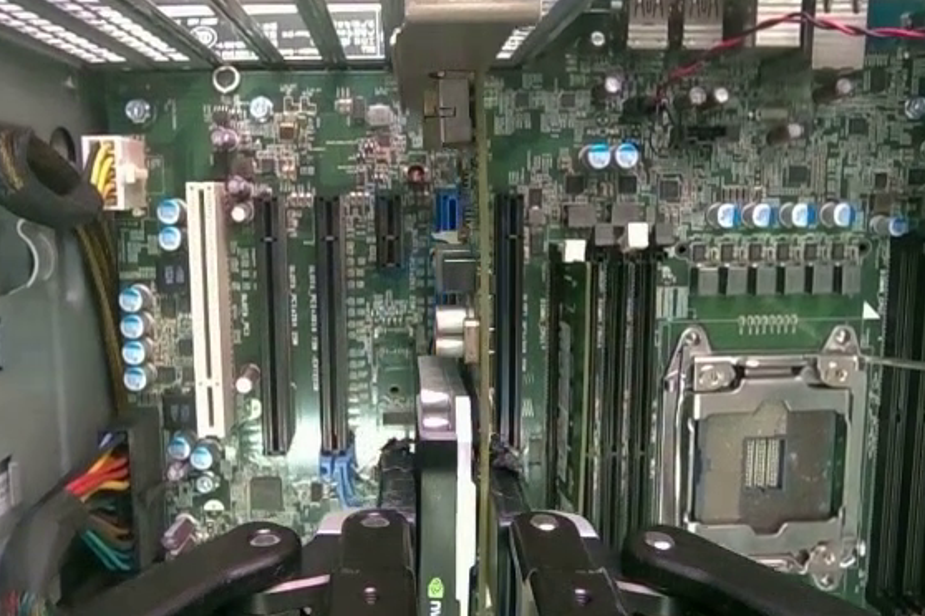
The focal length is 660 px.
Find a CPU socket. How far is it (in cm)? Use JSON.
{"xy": [755, 461], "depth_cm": 23.7}
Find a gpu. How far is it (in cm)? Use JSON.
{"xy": [446, 421], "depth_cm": 13.4}
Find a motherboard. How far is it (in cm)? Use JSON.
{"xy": [300, 181], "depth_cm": 22.4}
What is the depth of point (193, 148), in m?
0.222
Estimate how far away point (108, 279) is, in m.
0.220
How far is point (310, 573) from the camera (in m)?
0.098
